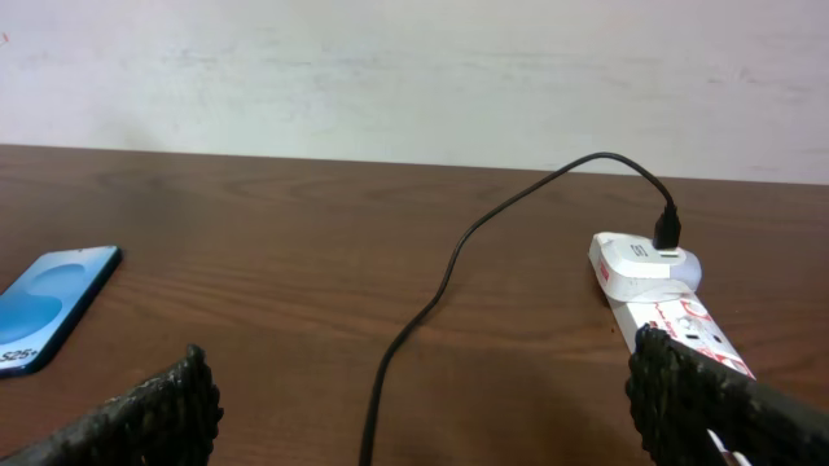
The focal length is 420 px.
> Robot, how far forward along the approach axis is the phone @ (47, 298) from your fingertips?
Approximately 0.227 m.
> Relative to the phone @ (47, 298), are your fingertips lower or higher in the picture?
Lower.
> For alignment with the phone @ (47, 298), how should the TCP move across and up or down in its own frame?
0.314 m to the left / 0.130 m down.
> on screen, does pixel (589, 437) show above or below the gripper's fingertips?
Below.
